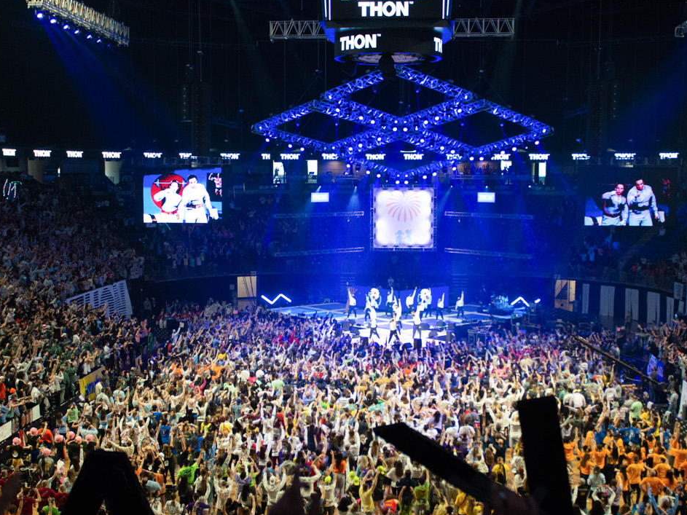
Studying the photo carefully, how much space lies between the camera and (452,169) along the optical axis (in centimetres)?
4555

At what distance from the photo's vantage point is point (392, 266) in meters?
43.6

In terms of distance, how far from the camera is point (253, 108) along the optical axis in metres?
45.5

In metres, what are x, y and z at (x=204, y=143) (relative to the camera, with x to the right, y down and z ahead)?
(-5.14, -4.19, 34.35)

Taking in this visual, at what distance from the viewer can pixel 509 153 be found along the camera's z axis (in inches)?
1717

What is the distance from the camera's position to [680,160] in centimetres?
4002

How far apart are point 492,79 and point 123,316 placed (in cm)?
2243

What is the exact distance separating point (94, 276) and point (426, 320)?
12.9m

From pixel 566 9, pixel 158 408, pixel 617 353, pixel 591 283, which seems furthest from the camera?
pixel 566 9

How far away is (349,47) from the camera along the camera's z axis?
22014 mm

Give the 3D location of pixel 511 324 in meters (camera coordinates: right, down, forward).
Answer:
(6.34, 2.55, 34.74)

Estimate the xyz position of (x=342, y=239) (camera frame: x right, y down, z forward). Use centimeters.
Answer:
(-8, -86, 4504)

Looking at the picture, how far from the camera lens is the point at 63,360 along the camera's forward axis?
21345mm

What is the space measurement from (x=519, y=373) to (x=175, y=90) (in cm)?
2794

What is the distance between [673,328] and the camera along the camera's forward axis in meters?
25.9

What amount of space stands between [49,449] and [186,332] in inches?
508

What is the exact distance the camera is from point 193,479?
13454 mm

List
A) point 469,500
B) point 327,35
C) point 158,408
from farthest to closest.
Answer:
point 327,35, point 158,408, point 469,500

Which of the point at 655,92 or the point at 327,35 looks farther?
the point at 655,92

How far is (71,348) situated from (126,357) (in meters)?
2.63

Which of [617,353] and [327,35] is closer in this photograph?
[327,35]

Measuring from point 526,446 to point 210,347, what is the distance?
71.4 ft
